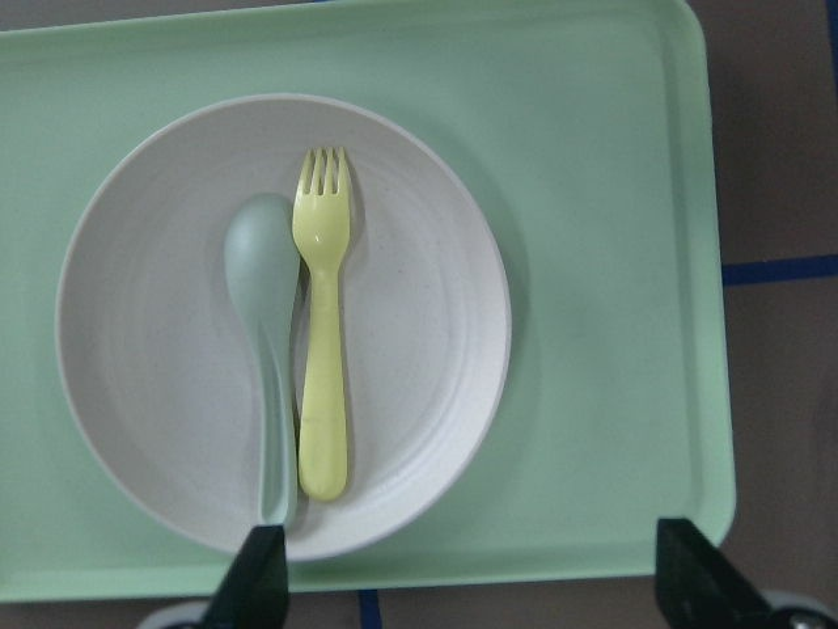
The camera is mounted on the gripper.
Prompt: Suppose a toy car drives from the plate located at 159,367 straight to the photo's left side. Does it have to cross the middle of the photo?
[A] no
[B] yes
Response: A

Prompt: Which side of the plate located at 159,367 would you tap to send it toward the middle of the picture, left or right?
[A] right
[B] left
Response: B

